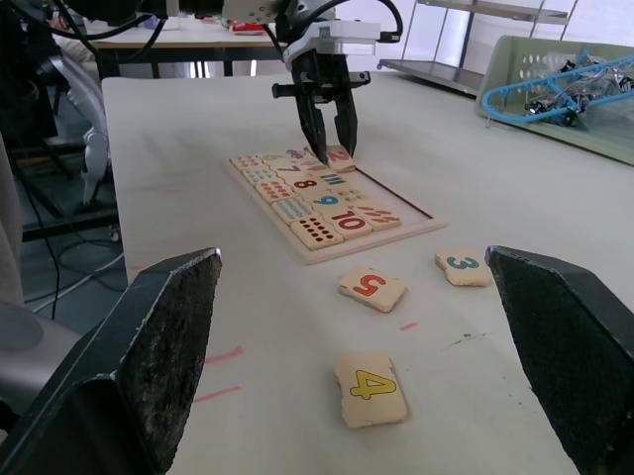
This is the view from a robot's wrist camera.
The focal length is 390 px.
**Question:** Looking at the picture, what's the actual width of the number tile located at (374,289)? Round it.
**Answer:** About 0.04 m.

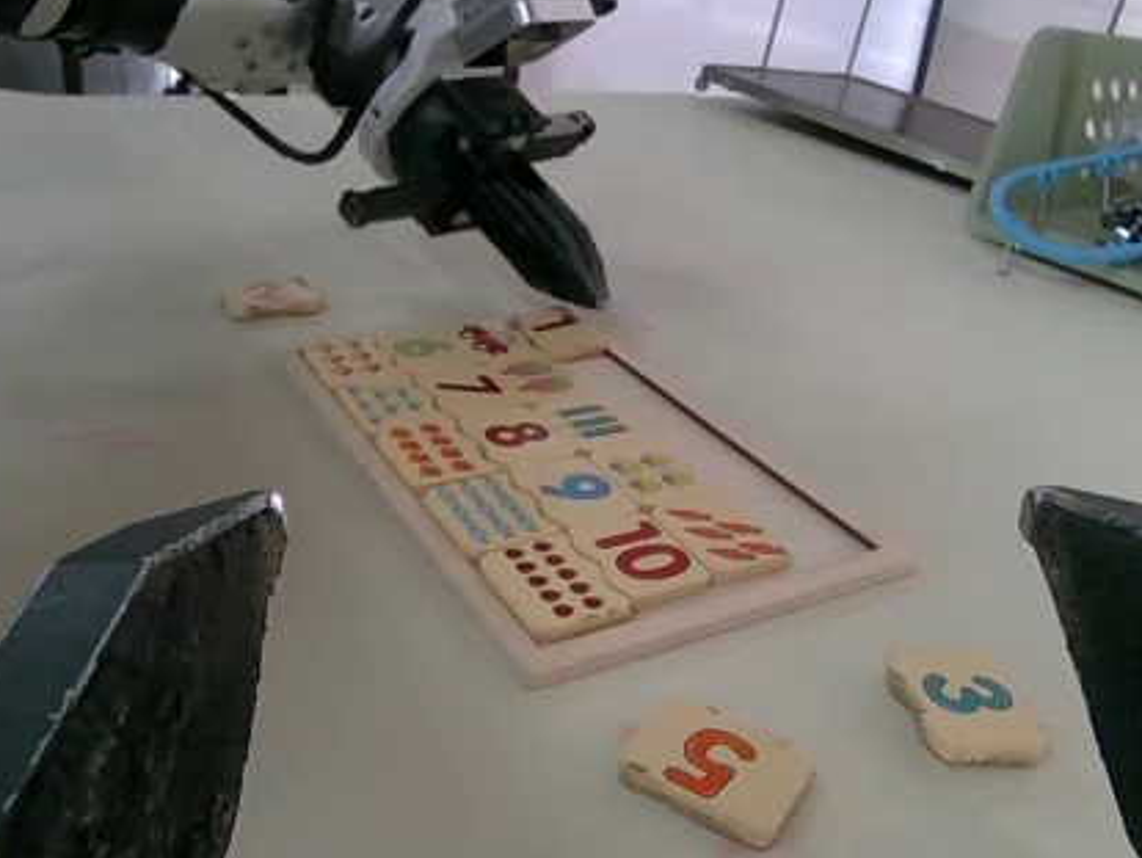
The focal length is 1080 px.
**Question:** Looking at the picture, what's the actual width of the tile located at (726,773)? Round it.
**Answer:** About 0.04 m.

